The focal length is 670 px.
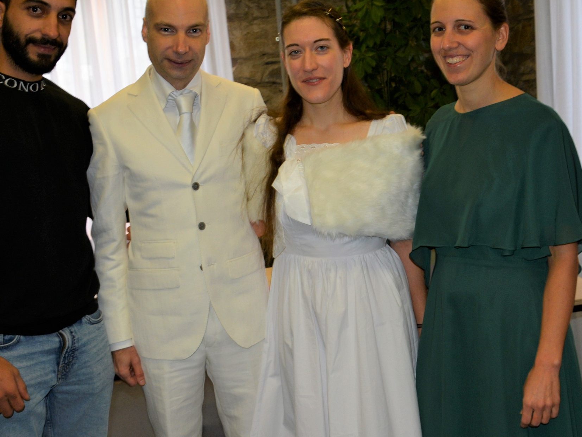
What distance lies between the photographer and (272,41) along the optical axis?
4078 mm

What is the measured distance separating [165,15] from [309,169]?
57cm

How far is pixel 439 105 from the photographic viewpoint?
3459 mm

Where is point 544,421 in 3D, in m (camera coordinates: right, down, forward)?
(0.57, 0.46, 1.57)

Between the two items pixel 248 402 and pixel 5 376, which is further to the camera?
pixel 248 402

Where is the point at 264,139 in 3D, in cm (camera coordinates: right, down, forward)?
(-7, -22, 187)

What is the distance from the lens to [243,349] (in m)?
1.85

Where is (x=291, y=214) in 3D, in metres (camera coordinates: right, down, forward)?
(0.00, -0.01, 1.74)

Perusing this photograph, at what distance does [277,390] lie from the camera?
1841 millimetres

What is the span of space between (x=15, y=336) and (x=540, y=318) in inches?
48.5

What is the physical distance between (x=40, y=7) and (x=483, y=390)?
56.3 inches

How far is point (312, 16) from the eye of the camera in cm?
177

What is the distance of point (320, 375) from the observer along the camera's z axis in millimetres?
1758

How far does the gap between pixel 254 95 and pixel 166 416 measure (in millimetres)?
944

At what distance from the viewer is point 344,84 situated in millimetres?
1898

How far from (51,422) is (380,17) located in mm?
2416

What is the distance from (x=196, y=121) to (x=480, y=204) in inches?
31.1

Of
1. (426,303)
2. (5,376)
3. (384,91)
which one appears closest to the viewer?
(5,376)

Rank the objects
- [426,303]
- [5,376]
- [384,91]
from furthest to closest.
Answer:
[384,91] → [426,303] → [5,376]

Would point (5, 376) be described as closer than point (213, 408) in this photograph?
Yes

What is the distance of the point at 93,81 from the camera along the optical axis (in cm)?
386

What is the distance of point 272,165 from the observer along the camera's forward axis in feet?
5.97

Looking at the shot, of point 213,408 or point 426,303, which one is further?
point 213,408
